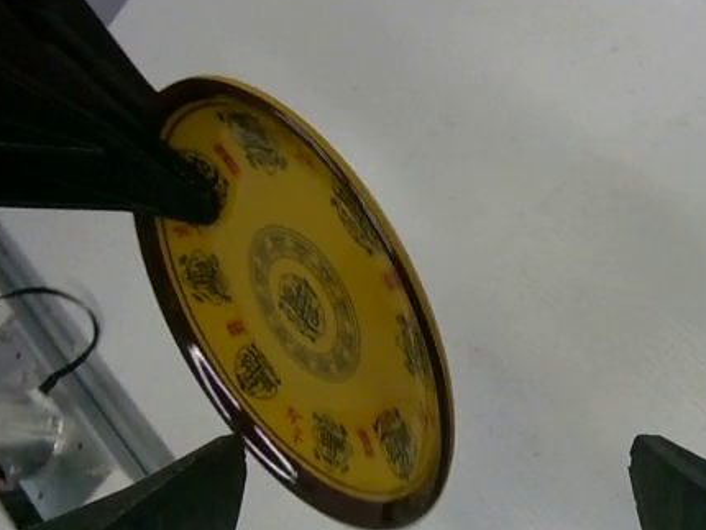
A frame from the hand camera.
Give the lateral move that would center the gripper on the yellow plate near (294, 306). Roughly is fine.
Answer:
5 cm left to line up with the yellow plate near (294, 306).
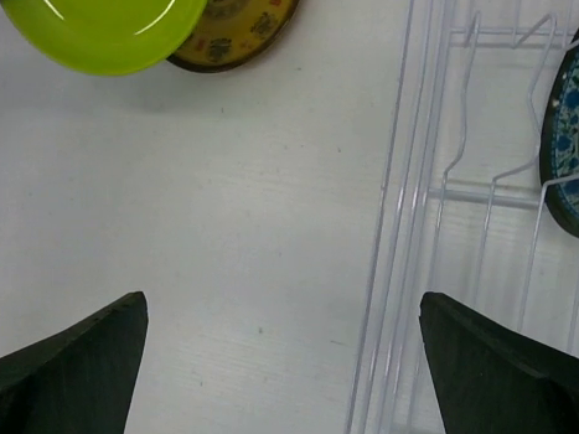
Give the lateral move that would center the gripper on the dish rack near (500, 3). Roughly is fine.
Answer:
15 cm right to line up with the dish rack near (500, 3).
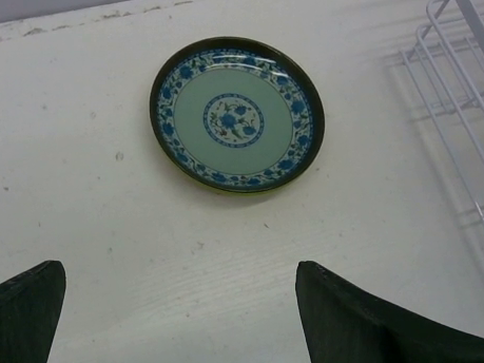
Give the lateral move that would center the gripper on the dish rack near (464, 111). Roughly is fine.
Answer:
27 cm right to line up with the dish rack near (464, 111).
